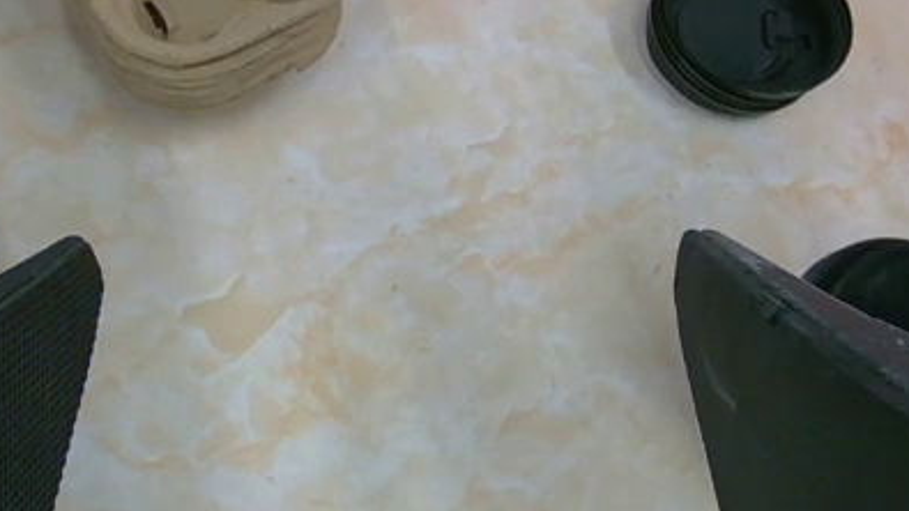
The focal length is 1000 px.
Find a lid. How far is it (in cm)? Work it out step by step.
Position in the image: (746, 5)
Opposite edges: (647, 27), (850, 27)
Apparent size = 850 − 647 = 203 px
Real size ≈ 10.1 cm
Depth = focal length × real size ÷ apparent size = 1000 × 10.1 ÷ 203 = 49.8 cm
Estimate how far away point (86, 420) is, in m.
0.381
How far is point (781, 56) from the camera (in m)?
0.494
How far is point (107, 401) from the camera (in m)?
0.386
